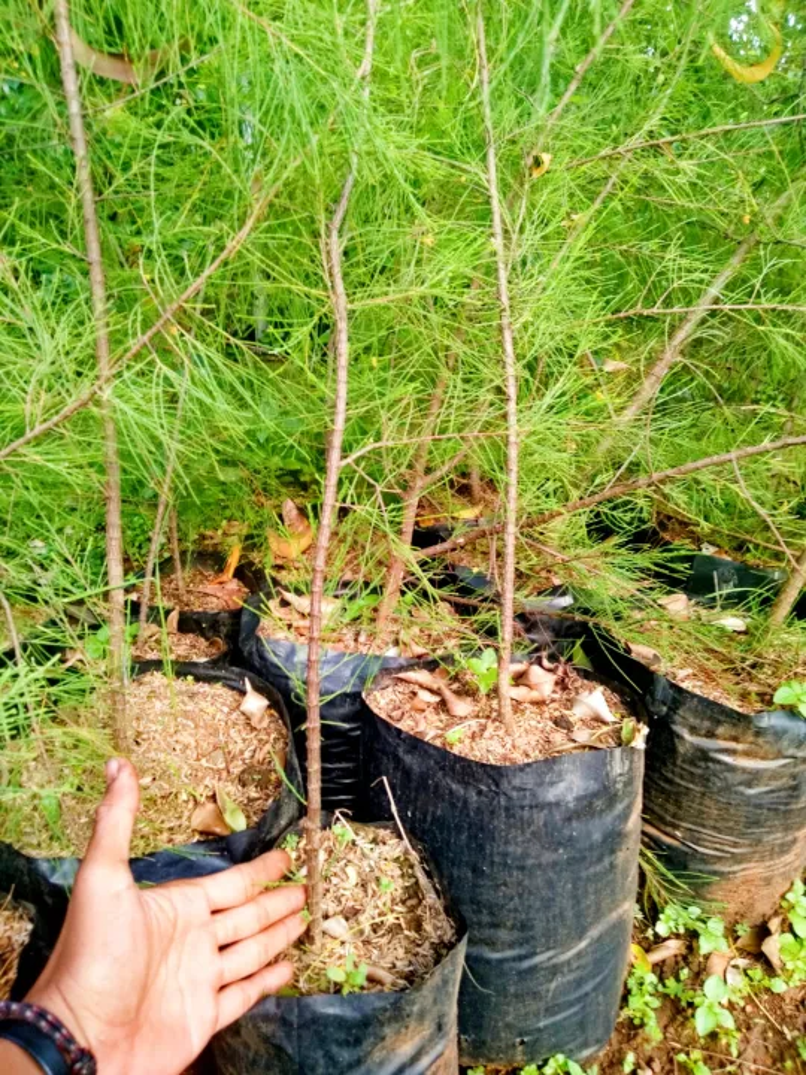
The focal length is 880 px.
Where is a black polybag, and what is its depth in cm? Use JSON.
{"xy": [526, 884], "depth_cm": 66.8}
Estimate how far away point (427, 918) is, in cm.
61.0
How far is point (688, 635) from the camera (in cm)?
88.3
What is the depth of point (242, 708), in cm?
77.0
